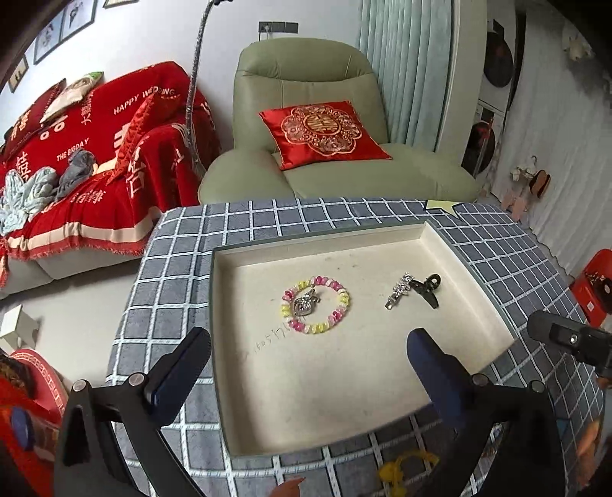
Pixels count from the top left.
<question>distance from camera to the checked cloth at pixel column 180, row 245, in inches?</question>
<answer>Looks like 11.7 inches.</answer>
<question>Please tell me the depth of the silver pendant at pixel column 304, row 304 as seen from the camera. [inches]</question>
<answer>About 9.1 inches.</answer>
<question>What's the depth to the tray at pixel column 383, row 237, in inches?</question>
<answer>Roughly 12.0 inches from the viewpoint.</answer>
<question>As seen in the photo, which lies farther from the camera: the spot at pixel column 246, row 369 or the spot at pixel column 184, row 304?</question>
<answer>The spot at pixel column 184, row 304, it's more distant.</answer>
<question>I want the depth gap: how far behind the spot at pixel column 184, row 442 is the spot at pixel column 228, row 86, in inches?</question>
<answer>Close to 37.7 inches.</answer>
<question>Who's closer to the camera, the spot at pixel column 300, row 255 or the spot at pixel column 448, row 210?</question>
<answer>Going with the spot at pixel column 300, row 255.</answer>
